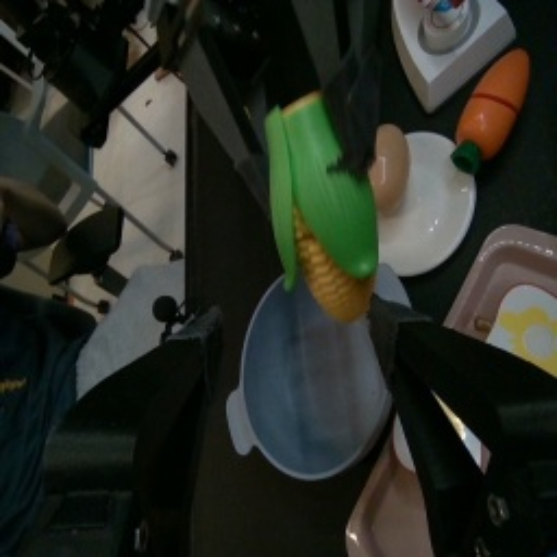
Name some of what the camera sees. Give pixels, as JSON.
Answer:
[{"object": "cob", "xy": [329, 273]}]

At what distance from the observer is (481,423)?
2.99 inches

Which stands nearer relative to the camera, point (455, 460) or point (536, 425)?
point (536, 425)

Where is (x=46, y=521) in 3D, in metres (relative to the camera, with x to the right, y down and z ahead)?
(-0.046, 0.036, 0.068)

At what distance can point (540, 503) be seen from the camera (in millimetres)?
66

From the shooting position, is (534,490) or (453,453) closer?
(534,490)

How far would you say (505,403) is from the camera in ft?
0.238

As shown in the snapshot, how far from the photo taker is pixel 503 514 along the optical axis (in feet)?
0.233

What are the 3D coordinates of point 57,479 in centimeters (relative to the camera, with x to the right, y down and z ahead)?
(-4.6, 3.1, 7.0)

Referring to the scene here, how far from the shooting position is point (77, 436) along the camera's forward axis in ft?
0.235

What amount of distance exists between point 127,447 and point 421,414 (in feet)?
0.295

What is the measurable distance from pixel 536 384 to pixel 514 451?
15 millimetres

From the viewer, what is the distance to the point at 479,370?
0.084 meters

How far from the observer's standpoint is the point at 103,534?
0.215ft

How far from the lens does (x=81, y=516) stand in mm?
68

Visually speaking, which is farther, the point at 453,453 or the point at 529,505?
the point at 453,453

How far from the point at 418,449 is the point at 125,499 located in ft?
0.281

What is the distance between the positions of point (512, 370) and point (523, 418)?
14 mm
